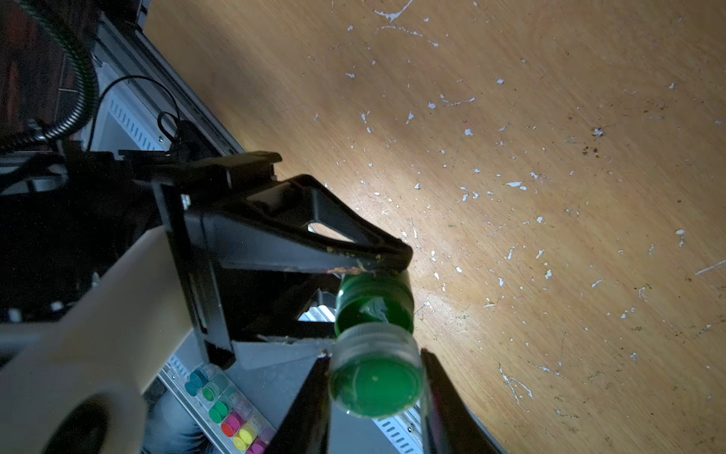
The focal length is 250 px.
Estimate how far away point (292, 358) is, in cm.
12.1
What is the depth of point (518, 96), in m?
0.256
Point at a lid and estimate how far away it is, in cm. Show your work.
Pixel: (376, 369)
Edges: (330, 370), (422, 370)
Size in the image = 422 - 330 = 92 px
Real size ≈ 2.8 cm
Depth = focal length × real size / size in the image = 250 × 2.8 / 92 = 7.6 cm
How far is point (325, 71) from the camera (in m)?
0.315
